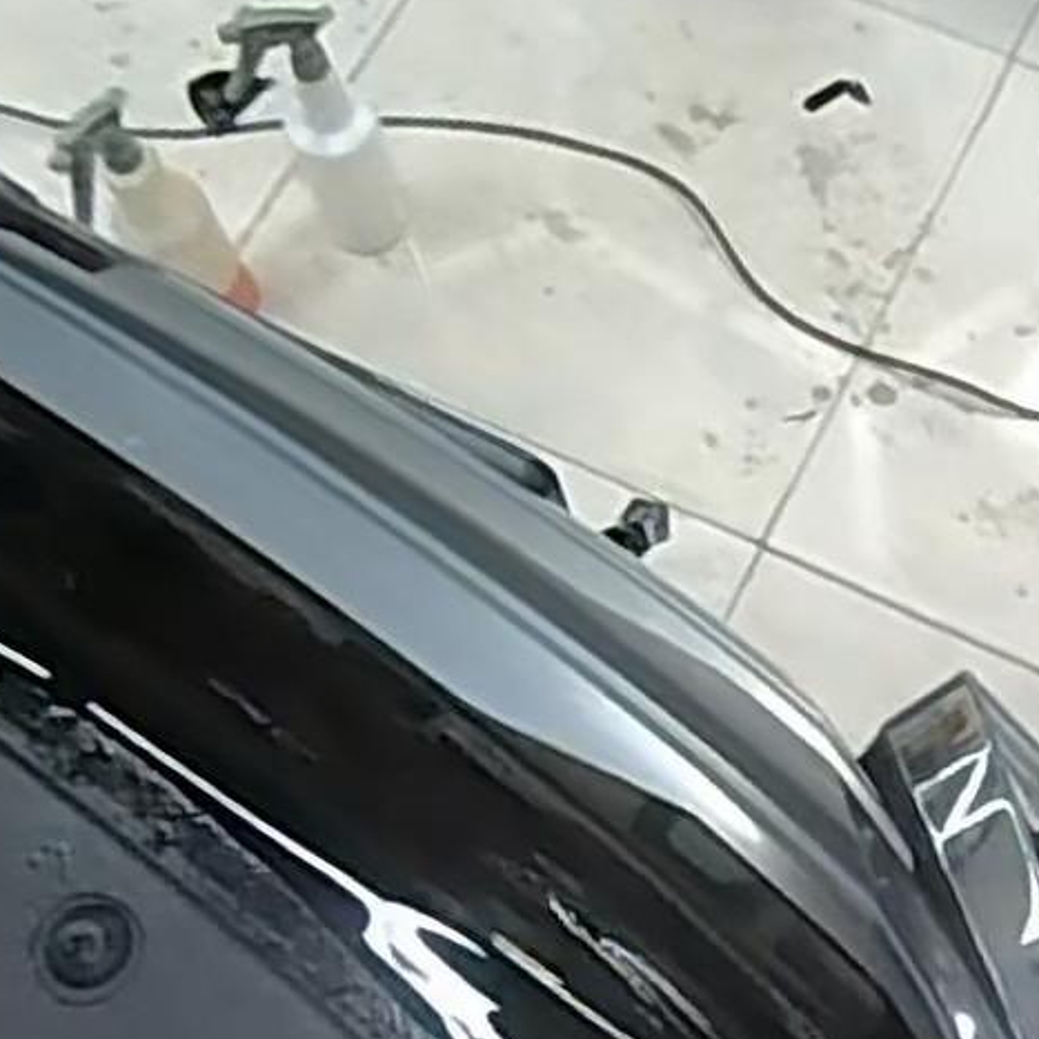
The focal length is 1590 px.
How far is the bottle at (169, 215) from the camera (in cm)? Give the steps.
Edge pixels: (77, 113), (252, 313)
Actual size ≈ 23.4 cm
Size in pixels = sqrt((252 - 77)^2 + (313 - 113)^2) = 266 px
Depth = focal length * actual size / size in pixels = 1590 * 23.4 / 266 = 139.9 cm
